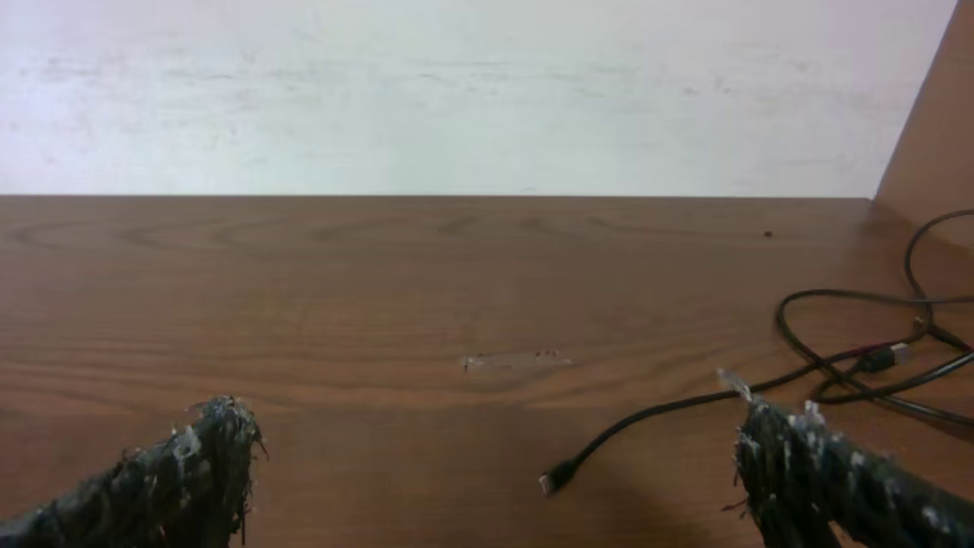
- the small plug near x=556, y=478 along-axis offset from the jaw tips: 13.3 cm
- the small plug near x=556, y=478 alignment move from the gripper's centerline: Right by 4.1 cm and down by 15.1 cm
